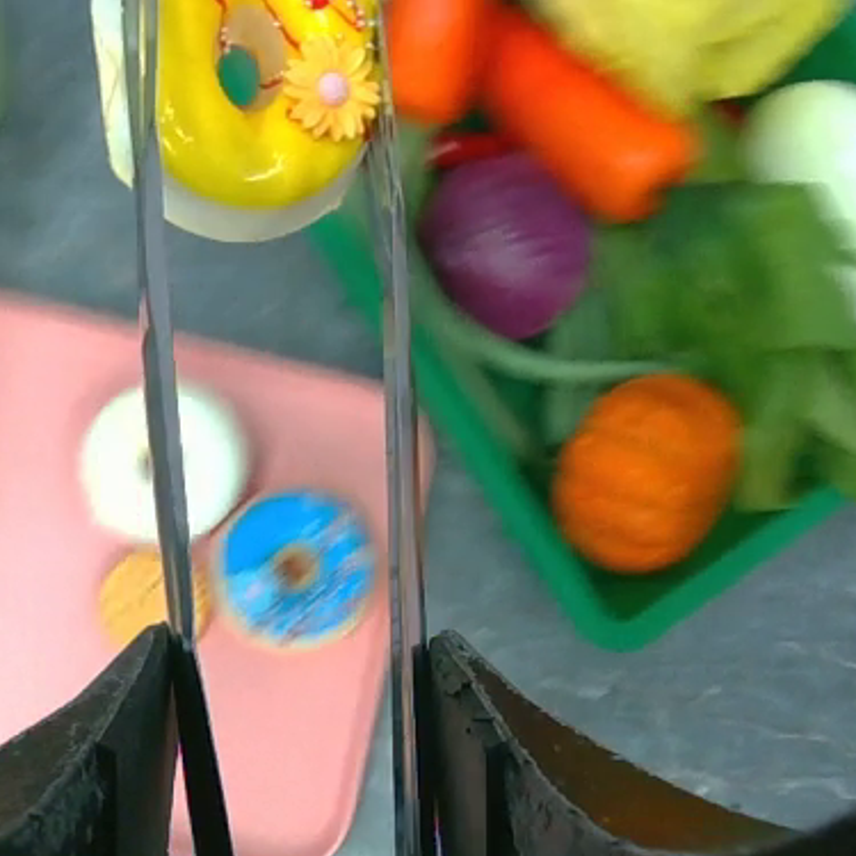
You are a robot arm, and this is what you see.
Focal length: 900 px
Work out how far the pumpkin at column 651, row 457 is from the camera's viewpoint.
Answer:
Approximately 33.0 centimeters
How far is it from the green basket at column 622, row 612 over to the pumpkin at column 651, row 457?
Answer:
Approximately 6.2 centimeters
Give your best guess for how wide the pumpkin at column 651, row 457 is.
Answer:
Approximately 6.4 centimeters
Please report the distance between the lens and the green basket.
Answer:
Approximately 34.9 centimeters
